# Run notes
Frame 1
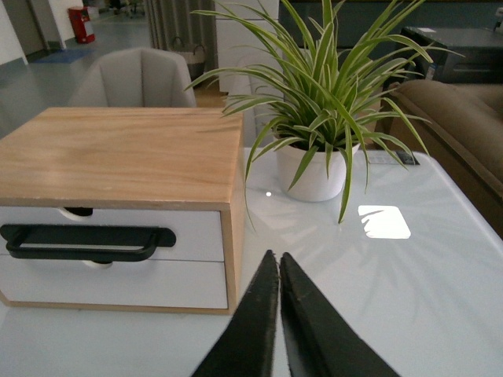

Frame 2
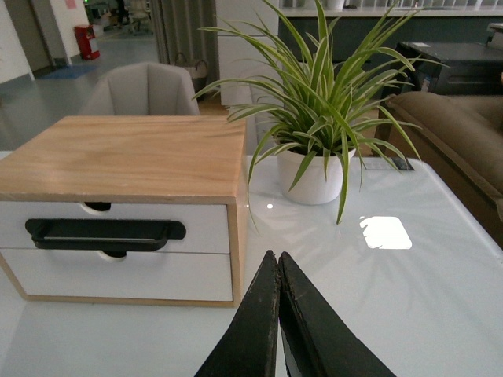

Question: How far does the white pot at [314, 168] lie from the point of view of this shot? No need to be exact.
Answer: roughly 63 centimetres

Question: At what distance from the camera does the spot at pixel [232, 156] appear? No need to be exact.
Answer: roughly 45 centimetres

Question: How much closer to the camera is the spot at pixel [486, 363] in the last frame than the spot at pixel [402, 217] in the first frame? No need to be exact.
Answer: 23 centimetres

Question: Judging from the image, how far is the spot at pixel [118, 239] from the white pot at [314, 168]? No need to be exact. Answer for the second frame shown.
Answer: roughly 40 centimetres

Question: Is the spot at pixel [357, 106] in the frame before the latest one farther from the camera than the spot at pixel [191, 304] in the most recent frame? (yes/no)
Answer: yes

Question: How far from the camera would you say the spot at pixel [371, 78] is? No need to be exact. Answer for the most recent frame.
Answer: roughly 65 centimetres

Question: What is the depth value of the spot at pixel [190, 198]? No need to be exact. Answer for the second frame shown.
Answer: roughly 37 centimetres

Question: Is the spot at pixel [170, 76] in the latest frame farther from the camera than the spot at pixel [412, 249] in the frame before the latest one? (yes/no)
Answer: yes

